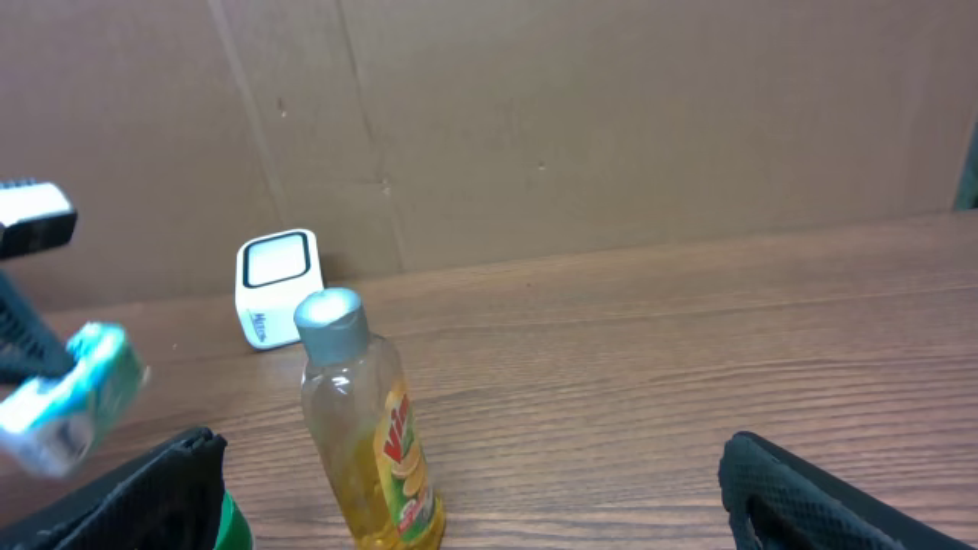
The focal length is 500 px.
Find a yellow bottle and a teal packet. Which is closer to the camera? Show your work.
Yellow bottle: pixel (358, 413), depth ≈ 23.0 cm
Teal packet: pixel (58, 411), depth ≈ 27.2 cm
Depths: 23.0 < 27.2
Answer: yellow bottle
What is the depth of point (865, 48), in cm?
51.2
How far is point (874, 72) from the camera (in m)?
0.52
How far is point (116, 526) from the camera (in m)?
0.07
